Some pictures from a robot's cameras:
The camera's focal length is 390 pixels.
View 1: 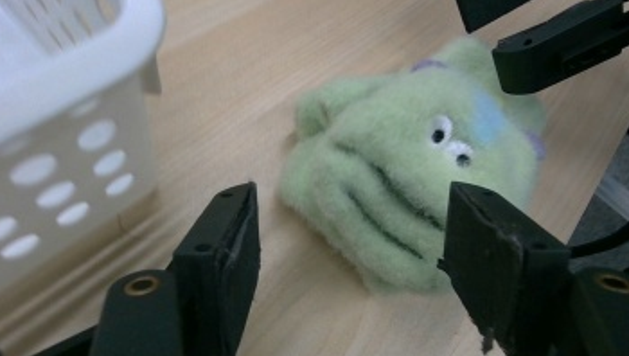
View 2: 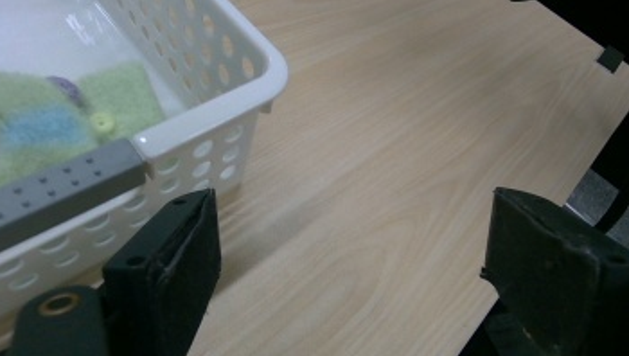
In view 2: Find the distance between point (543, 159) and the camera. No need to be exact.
The depth of point (543, 159) is 288 mm.

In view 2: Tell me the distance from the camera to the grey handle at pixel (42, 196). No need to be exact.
The grey handle at pixel (42, 196) is at a depth of 101 mm.

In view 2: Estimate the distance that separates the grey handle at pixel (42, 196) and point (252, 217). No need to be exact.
The distance of the grey handle at pixel (42, 196) from point (252, 217) is about 111 mm.

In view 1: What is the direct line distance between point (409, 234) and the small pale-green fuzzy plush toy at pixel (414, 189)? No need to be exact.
The direct distance between point (409, 234) and the small pale-green fuzzy plush toy at pixel (414, 189) works out to 16 mm.

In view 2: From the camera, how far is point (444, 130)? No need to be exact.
The distance from the camera to point (444, 130) is 278 mm.

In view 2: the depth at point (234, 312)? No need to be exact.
From the lens, point (234, 312) is about 175 mm away.

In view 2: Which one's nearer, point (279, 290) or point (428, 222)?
Looking at point (279, 290) and point (428, 222), the camera sits closer to point (279, 290).

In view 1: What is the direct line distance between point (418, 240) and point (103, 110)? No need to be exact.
The Euclidean distance from point (418, 240) to point (103, 110) measures 98 mm.

